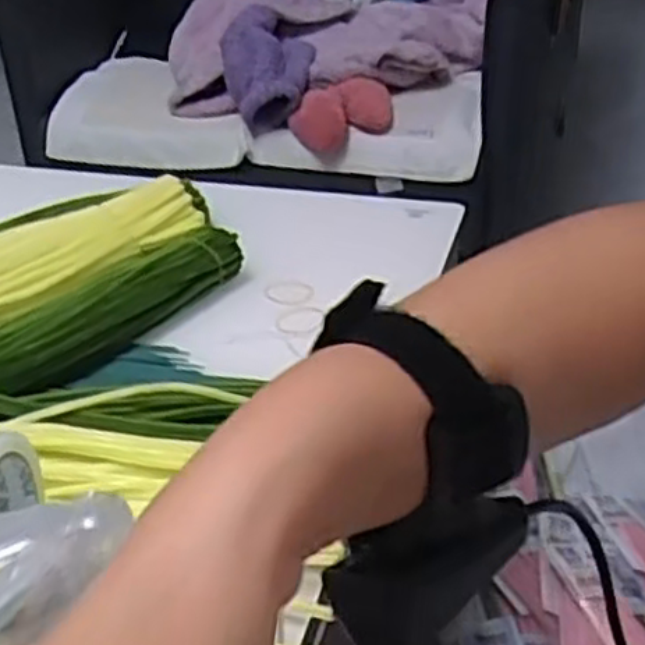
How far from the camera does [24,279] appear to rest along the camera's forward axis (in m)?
0.79

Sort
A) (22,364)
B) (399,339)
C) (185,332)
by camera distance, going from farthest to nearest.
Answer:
(185,332) → (22,364) → (399,339)

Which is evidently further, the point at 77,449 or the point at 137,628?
the point at 77,449

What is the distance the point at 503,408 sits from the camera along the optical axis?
10.86 inches

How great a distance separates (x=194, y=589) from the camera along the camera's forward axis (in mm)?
215

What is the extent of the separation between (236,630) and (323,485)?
40 mm

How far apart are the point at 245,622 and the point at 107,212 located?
0.65 meters

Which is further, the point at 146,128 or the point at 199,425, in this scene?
the point at 146,128

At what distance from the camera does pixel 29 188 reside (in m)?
1.09

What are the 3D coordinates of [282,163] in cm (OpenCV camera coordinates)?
(-6.8, -26.1, 153.2)

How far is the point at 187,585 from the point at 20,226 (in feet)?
2.22

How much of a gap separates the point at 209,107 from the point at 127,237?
32.37 inches

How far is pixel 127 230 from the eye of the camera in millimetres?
820

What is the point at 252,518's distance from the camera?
0.22 m

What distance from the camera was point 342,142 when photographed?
1.53 meters

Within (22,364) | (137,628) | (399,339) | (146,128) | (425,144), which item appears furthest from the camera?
(146,128)

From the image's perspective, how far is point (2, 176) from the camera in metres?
1.09

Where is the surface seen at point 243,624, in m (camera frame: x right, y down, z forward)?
(-0.018, 0.069, 0.216)

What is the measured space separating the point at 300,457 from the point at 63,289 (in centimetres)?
60.5

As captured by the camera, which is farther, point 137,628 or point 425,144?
point 425,144

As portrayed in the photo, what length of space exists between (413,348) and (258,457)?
0.212 feet

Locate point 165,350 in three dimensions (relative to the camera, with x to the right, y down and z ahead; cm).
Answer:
(-12.4, 2.2, 72.8)

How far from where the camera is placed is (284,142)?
1.54m
